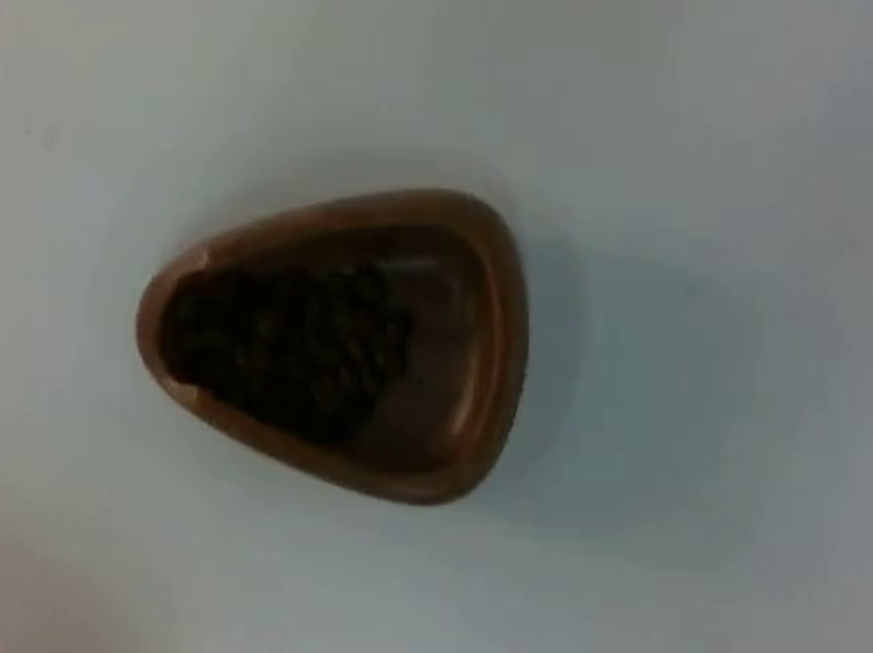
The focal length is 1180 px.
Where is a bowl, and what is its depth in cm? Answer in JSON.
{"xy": [432, 440], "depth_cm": 29.0}
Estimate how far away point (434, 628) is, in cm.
30.8
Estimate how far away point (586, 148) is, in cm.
30.4
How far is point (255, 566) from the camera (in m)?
0.309
